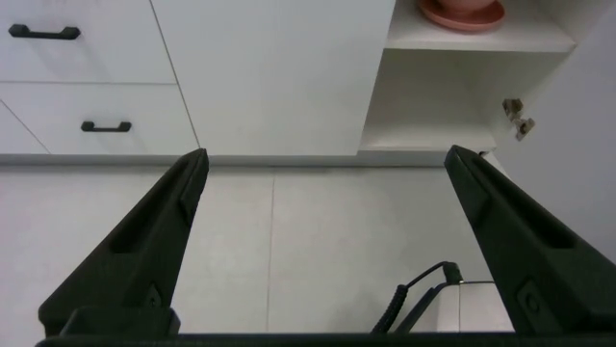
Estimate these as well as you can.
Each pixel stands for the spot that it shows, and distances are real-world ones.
Between pixel (437, 164) and pixel (475, 118), what's the distance? Tell me briefly.
That's roughly 15.1 cm.
What's the camera-distance offset of pixel (437, 164) beyond pixel (151, 31)? Tell me briefly.
My estimate is 37.4 cm.
which of pixel (66, 107) and pixel (224, 57) does the camera see from farther away
Tell me briefly.
Pixel (66, 107) is more distant.
Which one is closer up, pixel (308, 98) or pixel (475, 118)? Tell me briefly.
Pixel (308, 98), it seems.
From the camera, how far is pixel (251, 275)? Tell me briefly.
Roughly 65.9 cm from the viewpoint.
Kindly provide the distance between pixel (308, 98) and pixel (66, 107). Tell me briefly.
Around 46.7 cm, point to point.
How far from pixel (151, 31) is pixel (224, 57)? Tell me briefly.
Close to 11.3 cm.
